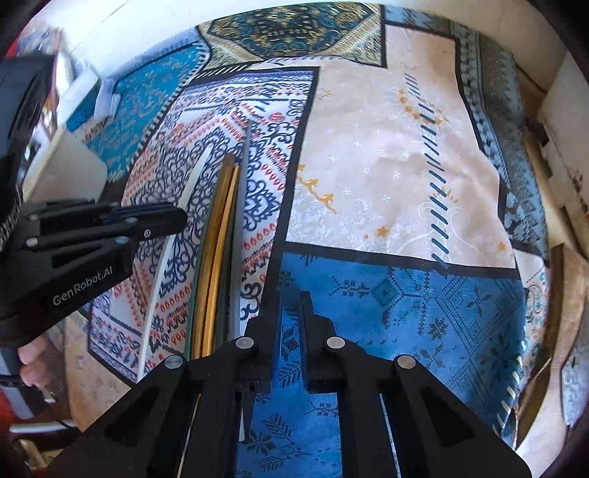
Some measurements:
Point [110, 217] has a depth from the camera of 10.9 cm.
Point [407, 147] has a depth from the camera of 14.4 cm.
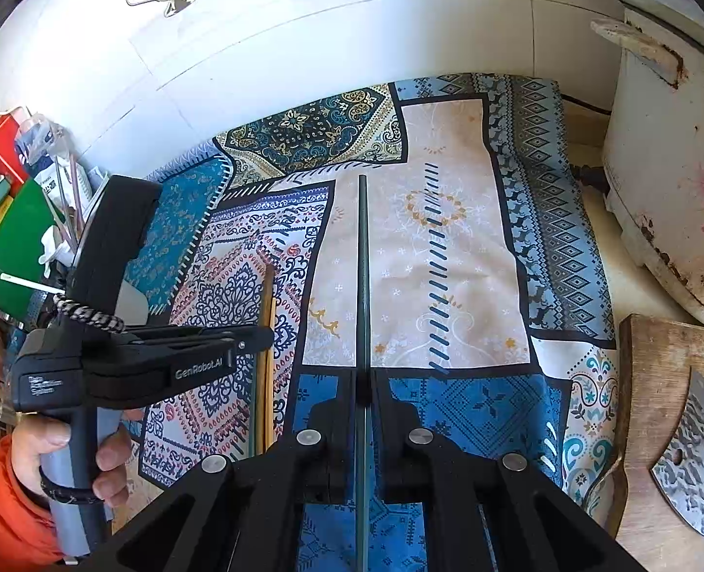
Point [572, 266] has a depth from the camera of 19.5 cm.
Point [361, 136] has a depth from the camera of 32.8 cm.
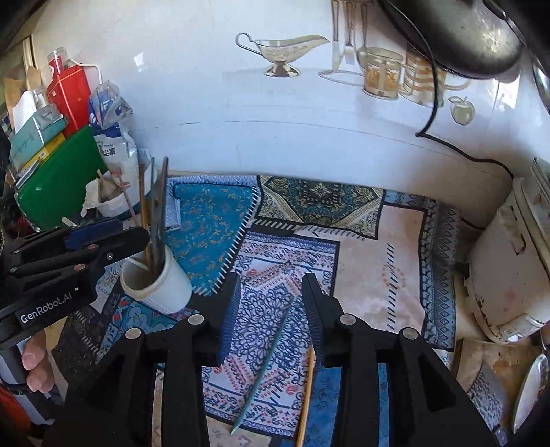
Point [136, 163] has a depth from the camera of 37.5 cm.
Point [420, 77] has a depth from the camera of 18.0 cm.
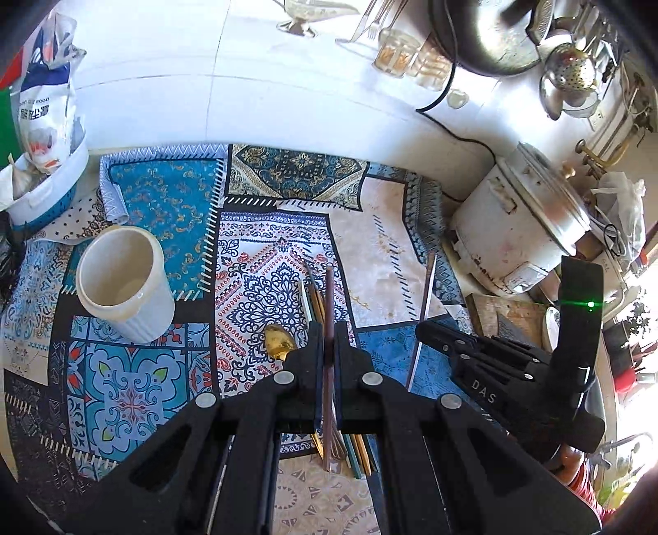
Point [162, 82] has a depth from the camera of 23.0 cm.
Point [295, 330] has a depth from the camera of 28.7 cm.
